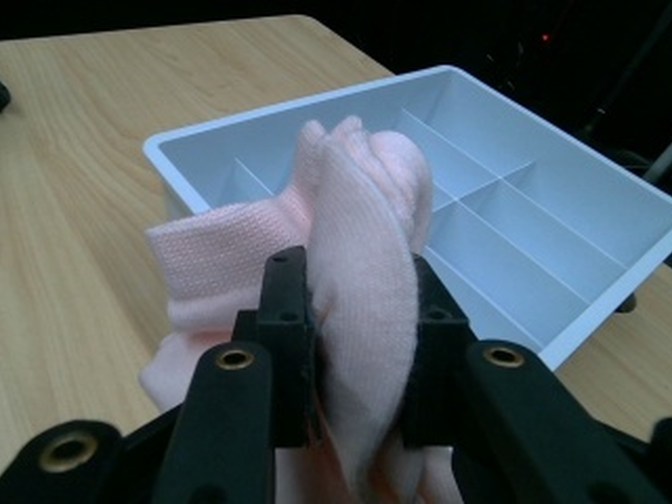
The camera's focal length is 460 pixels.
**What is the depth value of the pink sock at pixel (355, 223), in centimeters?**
8.1 centimeters

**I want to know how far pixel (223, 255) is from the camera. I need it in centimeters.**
11.6 centimeters

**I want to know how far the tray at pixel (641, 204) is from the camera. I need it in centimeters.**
35.1 centimeters

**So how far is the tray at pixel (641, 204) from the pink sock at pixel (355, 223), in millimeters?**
351 millimeters

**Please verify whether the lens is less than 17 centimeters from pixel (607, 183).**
no

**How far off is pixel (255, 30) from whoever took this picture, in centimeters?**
59.6 centimeters

